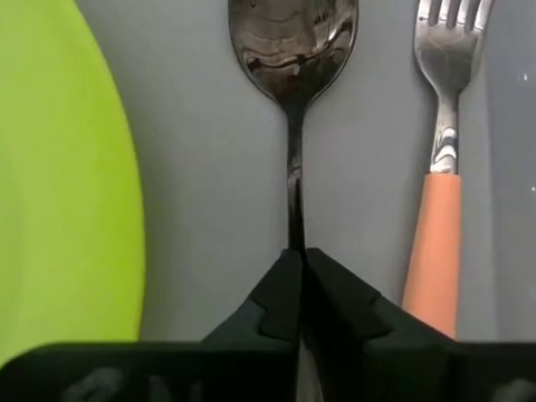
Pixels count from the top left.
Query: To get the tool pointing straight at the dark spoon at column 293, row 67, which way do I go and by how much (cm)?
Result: left 0.4 / up 5.5
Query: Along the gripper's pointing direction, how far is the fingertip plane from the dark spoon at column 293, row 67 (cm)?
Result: 2.4
